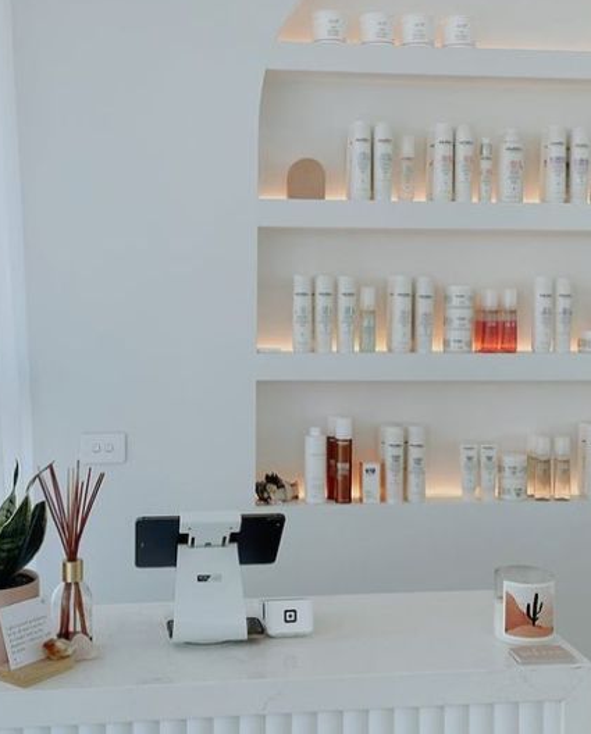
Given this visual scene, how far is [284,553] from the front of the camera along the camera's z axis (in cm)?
285

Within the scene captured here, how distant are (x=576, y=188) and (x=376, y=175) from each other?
0.57 metres

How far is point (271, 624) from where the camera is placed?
1.84m

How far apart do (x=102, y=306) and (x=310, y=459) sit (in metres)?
0.70

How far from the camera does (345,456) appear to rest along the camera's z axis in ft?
9.44

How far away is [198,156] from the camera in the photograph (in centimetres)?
273

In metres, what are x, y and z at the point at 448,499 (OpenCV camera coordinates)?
(0.43, 0.37, 2.96)

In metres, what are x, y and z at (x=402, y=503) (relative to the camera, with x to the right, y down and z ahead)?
(0.29, 0.38, 2.89)

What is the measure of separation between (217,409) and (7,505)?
1.16m

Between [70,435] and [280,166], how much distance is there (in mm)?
954

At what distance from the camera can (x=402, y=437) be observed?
9.61ft

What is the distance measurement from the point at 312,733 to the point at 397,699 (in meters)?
0.15

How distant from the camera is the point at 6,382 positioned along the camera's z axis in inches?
90.1

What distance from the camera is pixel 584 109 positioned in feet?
10.1

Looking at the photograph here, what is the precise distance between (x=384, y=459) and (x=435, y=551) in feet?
0.95

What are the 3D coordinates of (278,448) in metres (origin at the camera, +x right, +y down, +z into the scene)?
(-0.05, 0.23, 2.98)

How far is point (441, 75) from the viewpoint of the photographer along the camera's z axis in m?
2.85

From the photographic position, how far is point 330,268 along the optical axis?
298 cm
